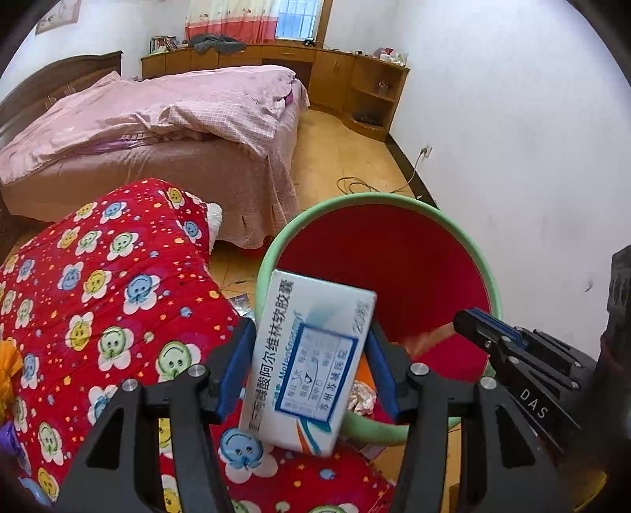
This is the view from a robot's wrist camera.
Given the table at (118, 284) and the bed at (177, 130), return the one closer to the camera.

table

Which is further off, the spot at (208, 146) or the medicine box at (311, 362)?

spot at (208, 146)

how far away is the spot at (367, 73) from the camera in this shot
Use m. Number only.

1.809

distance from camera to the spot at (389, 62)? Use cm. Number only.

152.6

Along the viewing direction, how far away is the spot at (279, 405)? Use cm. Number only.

8.9

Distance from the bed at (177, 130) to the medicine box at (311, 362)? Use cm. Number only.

72.4

